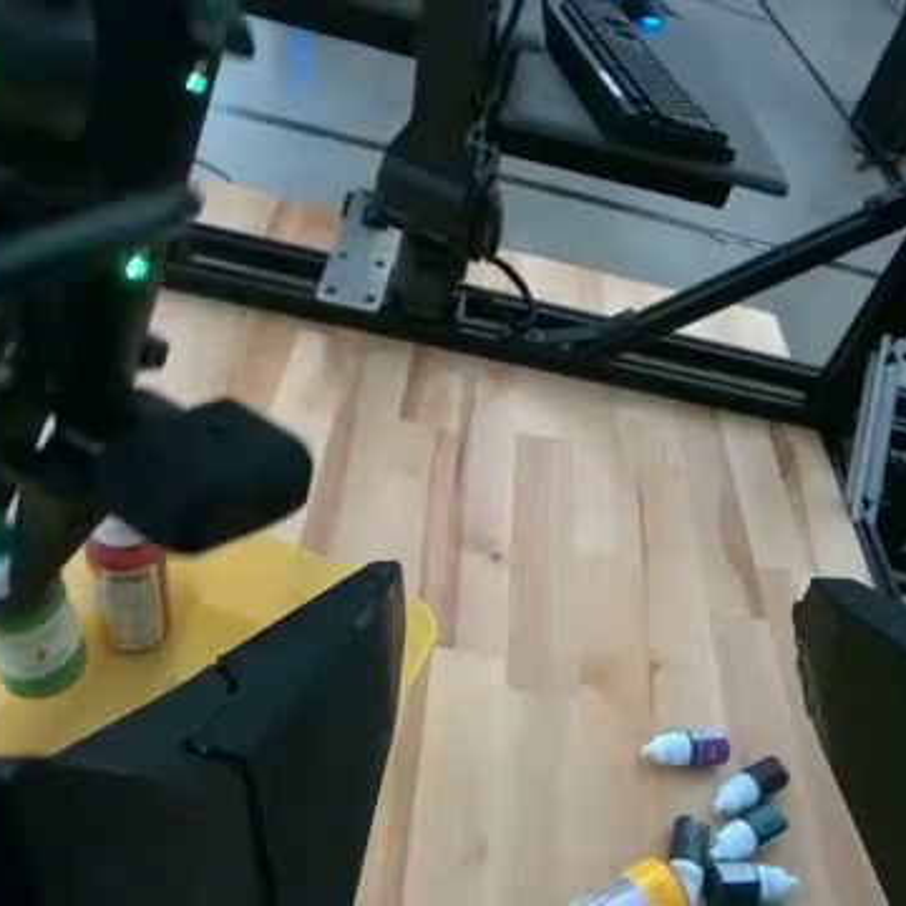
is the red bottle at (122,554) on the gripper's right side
No.
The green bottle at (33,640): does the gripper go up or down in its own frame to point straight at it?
Down.
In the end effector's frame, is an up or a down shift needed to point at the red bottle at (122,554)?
Down.
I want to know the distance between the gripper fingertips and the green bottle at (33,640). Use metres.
0.303 m.
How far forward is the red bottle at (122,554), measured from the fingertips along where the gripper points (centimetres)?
23.1 cm.
